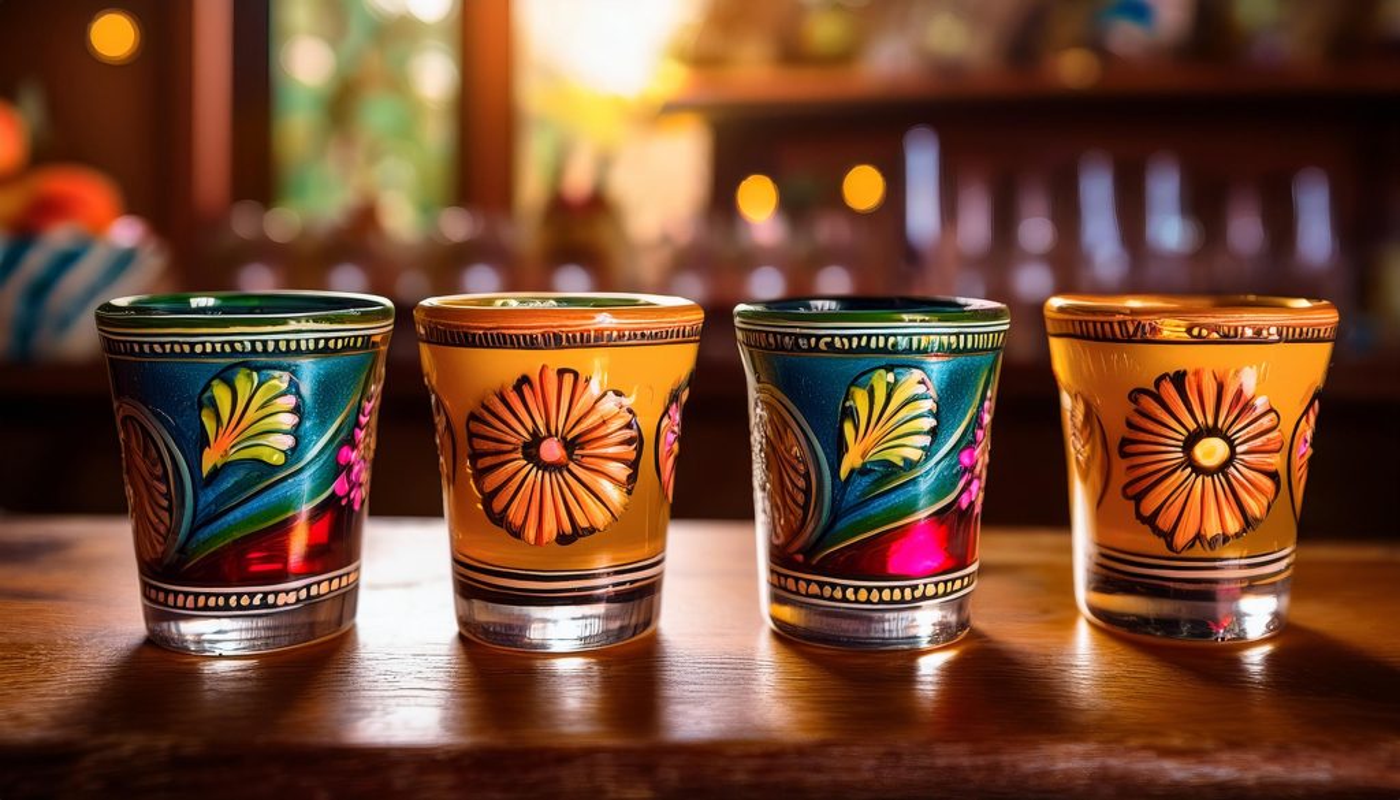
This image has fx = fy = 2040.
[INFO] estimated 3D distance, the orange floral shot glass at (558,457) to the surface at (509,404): 1.2 centimetres
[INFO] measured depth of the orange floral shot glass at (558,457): 34.6 centimetres
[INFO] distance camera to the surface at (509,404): 34.4 centimetres
